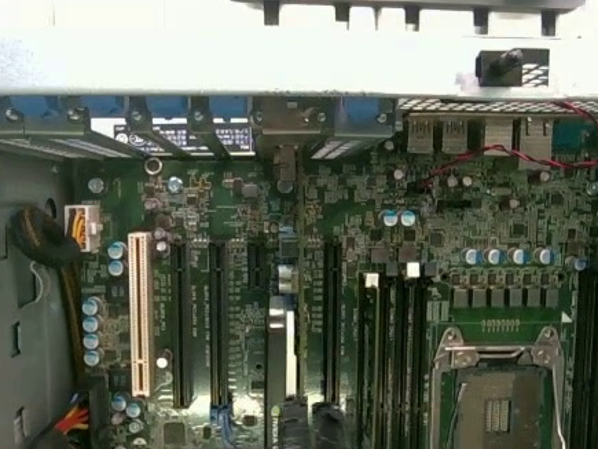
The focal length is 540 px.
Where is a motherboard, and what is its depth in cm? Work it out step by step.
Position in the image: (391, 288)
Endpoints: (83, 296), (578, 305)
Size in the image = sqrt((578 - 83)**2 + (305 - 296)**2) = 495 px
Physical size ~ 27.4 cm
Distance = focal length * physical size / size in the image = 540 * 27.4 / 495 = 29.9 cm
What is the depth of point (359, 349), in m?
0.299
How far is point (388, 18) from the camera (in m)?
0.304
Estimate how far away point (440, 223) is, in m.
0.296
